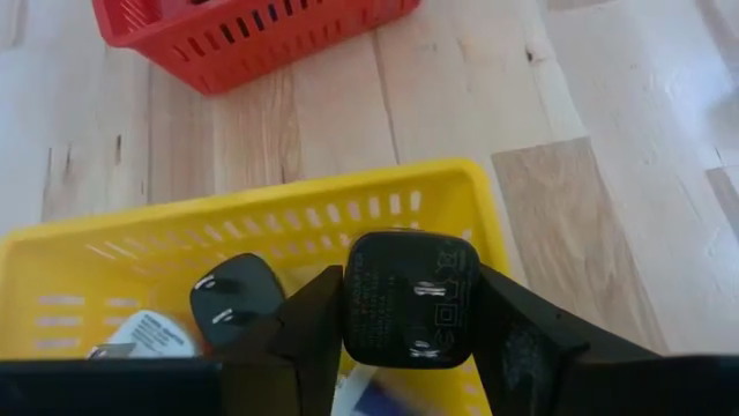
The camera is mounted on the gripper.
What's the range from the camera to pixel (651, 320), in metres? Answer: Close to 0.148 m.
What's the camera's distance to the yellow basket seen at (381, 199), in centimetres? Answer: Looks like 12.0 cm.
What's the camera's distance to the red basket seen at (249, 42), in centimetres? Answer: 16.7 cm from the camera.
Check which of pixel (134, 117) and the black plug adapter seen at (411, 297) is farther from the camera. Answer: Pixel (134, 117) is the more distant one.
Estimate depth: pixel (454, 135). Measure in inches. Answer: Somewhere near 7.0 in.
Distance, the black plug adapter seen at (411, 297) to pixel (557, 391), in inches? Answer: 1.5 in
